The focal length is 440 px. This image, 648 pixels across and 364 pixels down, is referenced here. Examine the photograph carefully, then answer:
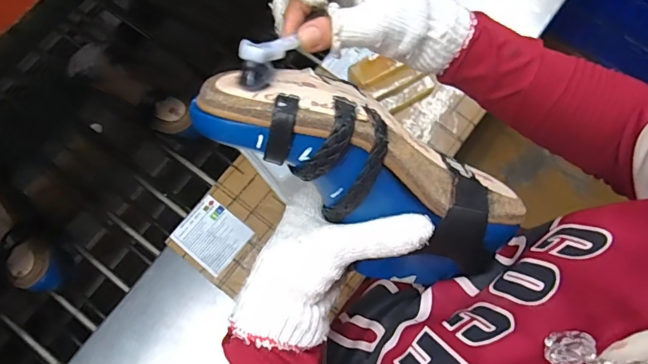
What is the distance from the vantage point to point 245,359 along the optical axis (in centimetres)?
27.6

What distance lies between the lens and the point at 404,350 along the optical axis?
276 millimetres

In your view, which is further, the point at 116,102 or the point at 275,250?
the point at 116,102

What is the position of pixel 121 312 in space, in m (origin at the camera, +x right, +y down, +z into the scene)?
(-0.264, 0.170, 0.575)

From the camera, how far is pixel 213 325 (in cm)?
57.0

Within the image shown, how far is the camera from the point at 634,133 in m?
0.34

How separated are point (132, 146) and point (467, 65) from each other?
83.8 cm

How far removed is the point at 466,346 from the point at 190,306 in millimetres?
422

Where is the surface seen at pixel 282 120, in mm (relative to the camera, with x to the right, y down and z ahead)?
(-21, -31, 224)

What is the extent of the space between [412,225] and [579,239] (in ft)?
0.32

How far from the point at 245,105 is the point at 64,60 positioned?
0.97 metres

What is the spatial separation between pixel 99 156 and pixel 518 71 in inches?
35.32

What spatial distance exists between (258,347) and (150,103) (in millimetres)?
471

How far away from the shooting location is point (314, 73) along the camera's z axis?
0.28m

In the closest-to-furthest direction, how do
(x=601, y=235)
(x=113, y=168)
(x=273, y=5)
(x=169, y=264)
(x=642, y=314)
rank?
(x=642, y=314)
(x=601, y=235)
(x=273, y=5)
(x=169, y=264)
(x=113, y=168)

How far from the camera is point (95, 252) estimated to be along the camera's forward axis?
0.93 m

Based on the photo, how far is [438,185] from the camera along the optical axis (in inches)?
11.30

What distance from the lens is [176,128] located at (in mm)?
622

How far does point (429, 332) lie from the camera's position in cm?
27.1

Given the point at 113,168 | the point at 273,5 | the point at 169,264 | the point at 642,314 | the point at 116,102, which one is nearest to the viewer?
the point at 642,314

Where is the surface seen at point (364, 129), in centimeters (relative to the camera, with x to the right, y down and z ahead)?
(2.2, -2.9, 24.2)

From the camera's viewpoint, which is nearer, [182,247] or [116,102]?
[182,247]

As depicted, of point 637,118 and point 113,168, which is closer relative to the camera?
point 637,118
